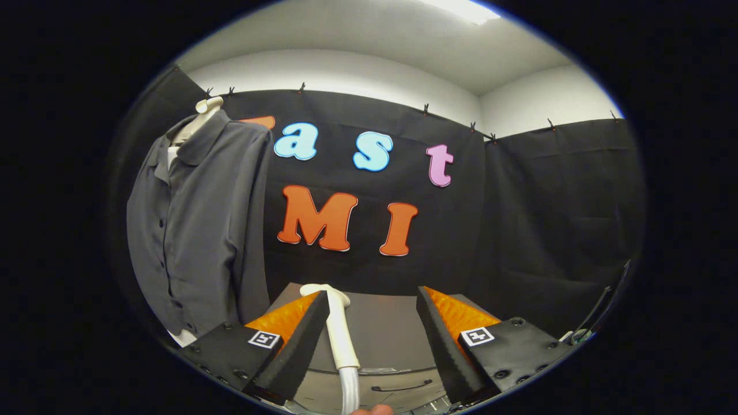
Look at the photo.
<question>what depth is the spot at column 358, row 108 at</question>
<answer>39.2 in</answer>
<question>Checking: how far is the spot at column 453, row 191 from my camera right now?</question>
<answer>44.8 in</answer>
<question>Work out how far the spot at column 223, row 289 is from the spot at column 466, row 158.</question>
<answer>56.7 in</answer>
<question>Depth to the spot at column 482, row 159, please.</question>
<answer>47.4 in</answer>
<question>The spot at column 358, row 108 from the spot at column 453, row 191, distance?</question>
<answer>33.5 in</answer>
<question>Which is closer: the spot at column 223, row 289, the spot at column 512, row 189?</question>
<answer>The spot at column 223, row 289</answer>
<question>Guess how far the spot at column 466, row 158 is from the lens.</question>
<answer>45.9 in</answer>
